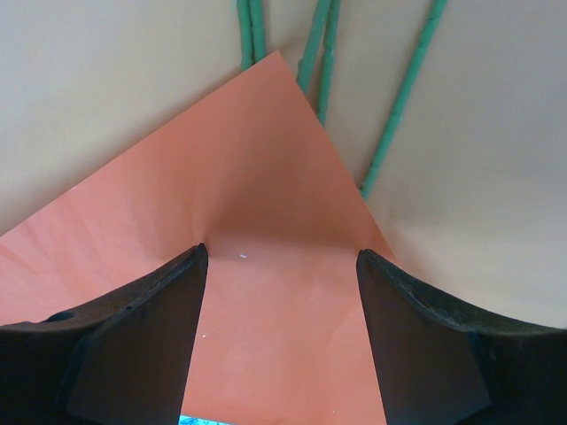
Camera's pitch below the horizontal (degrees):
67
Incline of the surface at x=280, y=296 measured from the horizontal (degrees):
3
